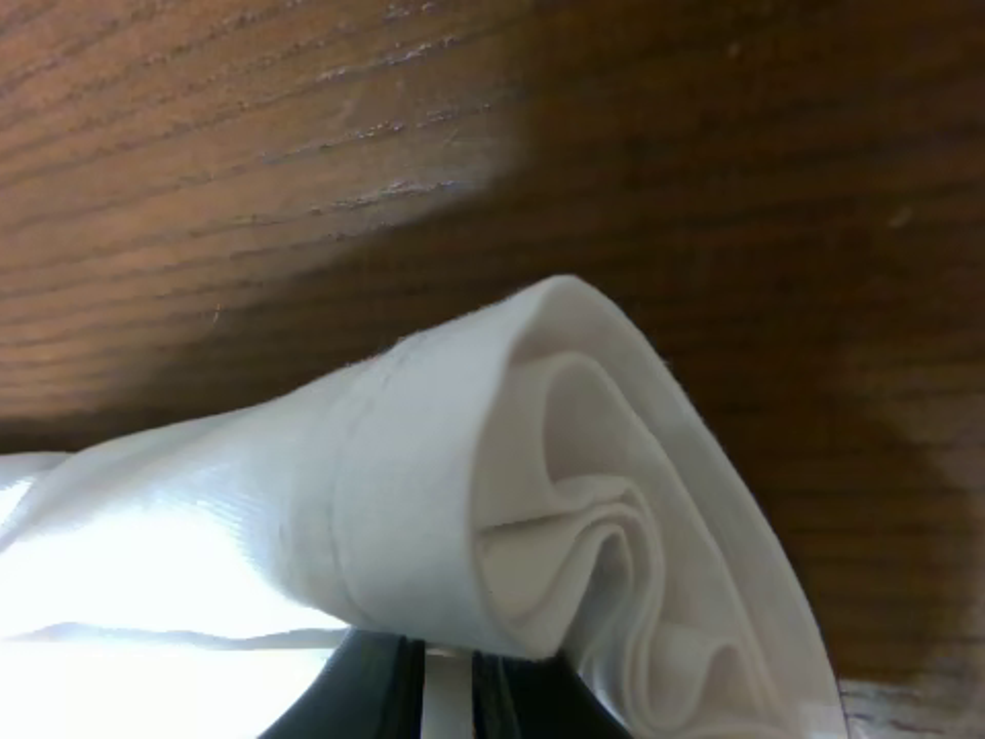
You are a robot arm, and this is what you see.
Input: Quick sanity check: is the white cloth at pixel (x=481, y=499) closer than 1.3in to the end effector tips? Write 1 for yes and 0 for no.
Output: 0
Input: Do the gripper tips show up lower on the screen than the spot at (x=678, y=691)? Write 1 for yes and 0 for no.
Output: 0
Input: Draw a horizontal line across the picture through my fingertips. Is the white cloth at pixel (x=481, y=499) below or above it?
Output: above
